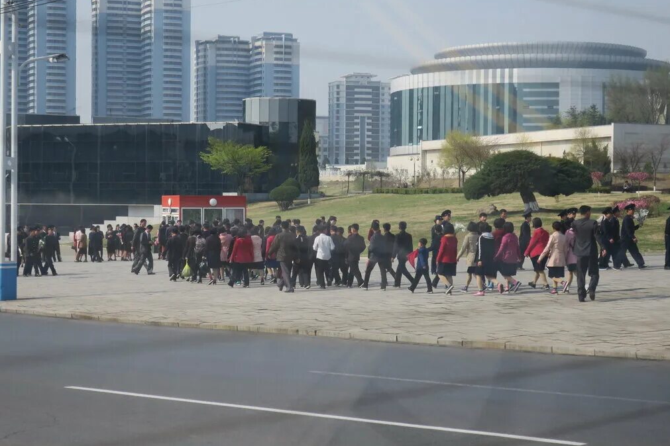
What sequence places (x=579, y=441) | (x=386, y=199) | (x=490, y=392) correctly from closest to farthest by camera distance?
(x=579, y=441), (x=490, y=392), (x=386, y=199)

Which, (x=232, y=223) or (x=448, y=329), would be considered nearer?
(x=448, y=329)

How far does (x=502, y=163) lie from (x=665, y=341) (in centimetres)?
3498

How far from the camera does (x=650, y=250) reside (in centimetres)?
3567

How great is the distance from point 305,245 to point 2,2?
8862mm

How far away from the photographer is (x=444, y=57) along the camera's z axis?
7920mm

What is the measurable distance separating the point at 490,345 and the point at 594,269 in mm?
5769

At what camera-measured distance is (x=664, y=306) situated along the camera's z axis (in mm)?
18007

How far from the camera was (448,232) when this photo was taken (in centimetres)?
2121

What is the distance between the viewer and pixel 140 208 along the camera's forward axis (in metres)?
79.4

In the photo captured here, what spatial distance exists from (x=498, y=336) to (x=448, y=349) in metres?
1.05

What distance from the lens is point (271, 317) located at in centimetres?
1702

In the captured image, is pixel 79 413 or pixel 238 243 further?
pixel 238 243

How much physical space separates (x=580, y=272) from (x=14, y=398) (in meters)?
12.2

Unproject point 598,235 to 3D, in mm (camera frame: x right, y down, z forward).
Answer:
(7102, 332, 25167)

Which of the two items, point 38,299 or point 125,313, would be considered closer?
point 125,313

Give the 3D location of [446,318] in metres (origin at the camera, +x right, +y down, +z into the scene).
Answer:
(2.00, 1.71, 16.65)

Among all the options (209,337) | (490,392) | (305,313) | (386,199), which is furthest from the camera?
(386,199)

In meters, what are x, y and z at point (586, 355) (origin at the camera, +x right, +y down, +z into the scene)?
(3.44, 1.81, 12.71)

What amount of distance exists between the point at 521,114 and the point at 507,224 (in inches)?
97.5

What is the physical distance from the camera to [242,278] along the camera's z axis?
88.9 feet

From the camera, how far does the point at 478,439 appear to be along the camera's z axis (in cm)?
735

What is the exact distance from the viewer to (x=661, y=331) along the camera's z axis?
572 inches
